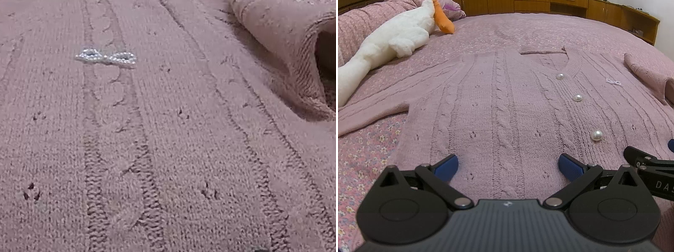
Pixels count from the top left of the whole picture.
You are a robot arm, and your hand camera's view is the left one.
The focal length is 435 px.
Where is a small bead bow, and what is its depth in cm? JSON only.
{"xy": [106, 57], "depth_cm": 24.6}
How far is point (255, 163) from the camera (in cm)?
16.9
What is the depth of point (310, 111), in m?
0.196
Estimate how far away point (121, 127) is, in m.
0.191
